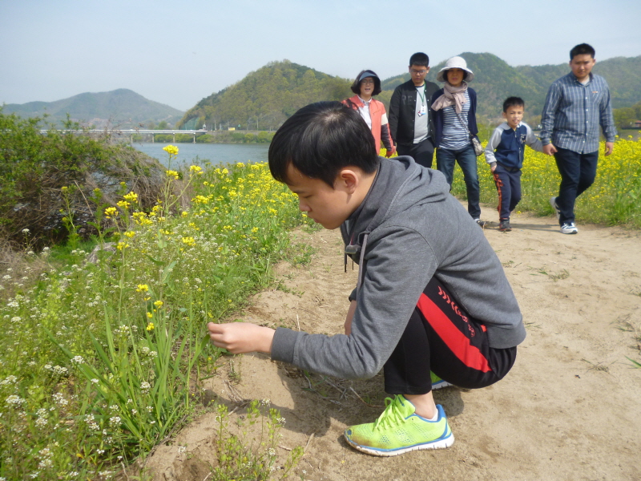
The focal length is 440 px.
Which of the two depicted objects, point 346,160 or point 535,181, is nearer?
point 346,160

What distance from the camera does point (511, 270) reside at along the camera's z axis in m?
3.65

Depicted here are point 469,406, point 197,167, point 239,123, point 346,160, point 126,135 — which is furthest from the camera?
point 239,123

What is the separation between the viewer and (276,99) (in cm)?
3603

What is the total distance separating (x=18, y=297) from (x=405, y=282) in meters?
1.82

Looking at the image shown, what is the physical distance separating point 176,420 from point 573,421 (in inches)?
64.1

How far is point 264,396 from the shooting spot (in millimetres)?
1961

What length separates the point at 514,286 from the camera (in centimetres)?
331

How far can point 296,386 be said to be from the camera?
6.89ft

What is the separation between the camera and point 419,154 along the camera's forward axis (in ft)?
17.7

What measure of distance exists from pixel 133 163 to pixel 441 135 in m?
4.34

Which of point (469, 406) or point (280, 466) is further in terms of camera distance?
point (469, 406)

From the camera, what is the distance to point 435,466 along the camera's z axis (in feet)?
5.35

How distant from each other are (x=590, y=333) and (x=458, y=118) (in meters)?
3.23

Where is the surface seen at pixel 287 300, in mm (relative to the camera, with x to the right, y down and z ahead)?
(-219, 394, 2912)

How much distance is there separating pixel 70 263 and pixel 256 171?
421 centimetres

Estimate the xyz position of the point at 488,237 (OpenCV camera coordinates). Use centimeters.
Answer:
(180, -3, 473)

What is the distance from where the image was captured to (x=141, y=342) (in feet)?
6.01

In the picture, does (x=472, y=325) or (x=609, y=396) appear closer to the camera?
(x=472, y=325)

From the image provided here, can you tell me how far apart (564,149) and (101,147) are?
19.2 ft

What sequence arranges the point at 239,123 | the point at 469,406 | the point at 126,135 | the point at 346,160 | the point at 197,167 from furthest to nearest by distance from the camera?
the point at 239,123
the point at 126,135
the point at 197,167
the point at 469,406
the point at 346,160

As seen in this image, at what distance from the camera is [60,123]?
593 centimetres

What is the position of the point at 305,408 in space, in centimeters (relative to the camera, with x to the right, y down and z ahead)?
(-7, 75, 196)
